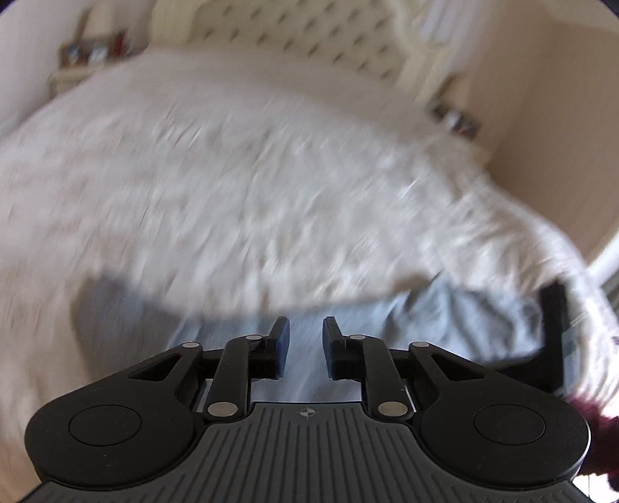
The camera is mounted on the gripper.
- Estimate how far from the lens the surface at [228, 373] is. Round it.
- 0.08 m
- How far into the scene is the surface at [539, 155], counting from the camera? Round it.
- 1.29 m
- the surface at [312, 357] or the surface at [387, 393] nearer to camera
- The surface at [387, 393]
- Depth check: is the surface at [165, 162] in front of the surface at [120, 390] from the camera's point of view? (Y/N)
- N
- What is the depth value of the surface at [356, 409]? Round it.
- 0.06 m
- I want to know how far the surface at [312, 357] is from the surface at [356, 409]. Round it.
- 0.25 m
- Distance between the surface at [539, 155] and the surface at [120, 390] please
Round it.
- 2.03 m
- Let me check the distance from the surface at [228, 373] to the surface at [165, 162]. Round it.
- 0.49 m
